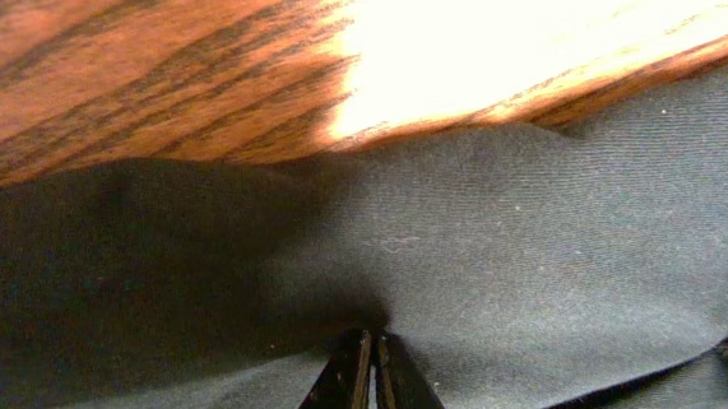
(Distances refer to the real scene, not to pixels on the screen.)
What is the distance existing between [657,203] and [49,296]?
13.5cm

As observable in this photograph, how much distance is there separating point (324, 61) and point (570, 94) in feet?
0.198

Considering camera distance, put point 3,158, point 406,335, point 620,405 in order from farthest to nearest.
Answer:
point 620,405 → point 406,335 → point 3,158

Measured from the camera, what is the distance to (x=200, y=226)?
0.084 metres

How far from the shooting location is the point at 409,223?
8.7cm

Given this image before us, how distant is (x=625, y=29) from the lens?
9.5 cm

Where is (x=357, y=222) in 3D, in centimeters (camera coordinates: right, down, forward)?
(-0.1, 0.4, 8.6)

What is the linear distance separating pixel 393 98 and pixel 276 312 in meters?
0.054

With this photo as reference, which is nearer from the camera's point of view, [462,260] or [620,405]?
[462,260]

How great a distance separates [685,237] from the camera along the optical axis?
0.102 metres

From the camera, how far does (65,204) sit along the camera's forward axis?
8.1 centimetres

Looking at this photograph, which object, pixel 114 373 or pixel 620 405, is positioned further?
pixel 620 405

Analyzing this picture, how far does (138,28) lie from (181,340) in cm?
6.3

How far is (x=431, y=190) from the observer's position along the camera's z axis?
0.087 meters

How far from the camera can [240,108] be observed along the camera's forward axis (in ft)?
0.278

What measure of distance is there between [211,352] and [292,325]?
19mm

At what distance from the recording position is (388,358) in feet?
0.252

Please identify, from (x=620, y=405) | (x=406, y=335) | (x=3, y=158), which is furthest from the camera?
(x=620, y=405)

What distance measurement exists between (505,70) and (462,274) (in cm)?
4.7

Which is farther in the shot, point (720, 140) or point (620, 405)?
point (620, 405)

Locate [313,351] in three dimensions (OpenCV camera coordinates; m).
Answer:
(-0.012, 0.035, 0.098)

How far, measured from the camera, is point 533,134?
0.088m

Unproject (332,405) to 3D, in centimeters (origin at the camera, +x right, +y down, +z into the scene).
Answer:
(-0.5, 2.9, 6.1)
